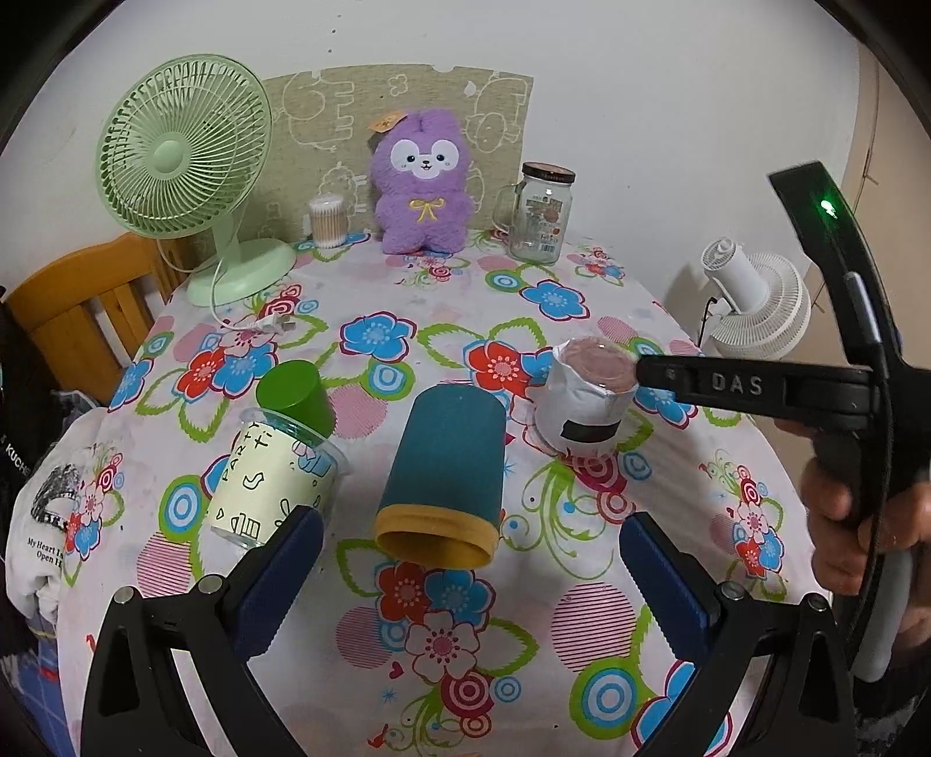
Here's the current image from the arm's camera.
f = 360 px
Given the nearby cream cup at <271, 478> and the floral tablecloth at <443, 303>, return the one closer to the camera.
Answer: the nearby cream cup
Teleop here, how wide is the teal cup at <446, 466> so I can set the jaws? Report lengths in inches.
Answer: 2.5 inches
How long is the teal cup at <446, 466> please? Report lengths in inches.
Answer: 4.5 inches
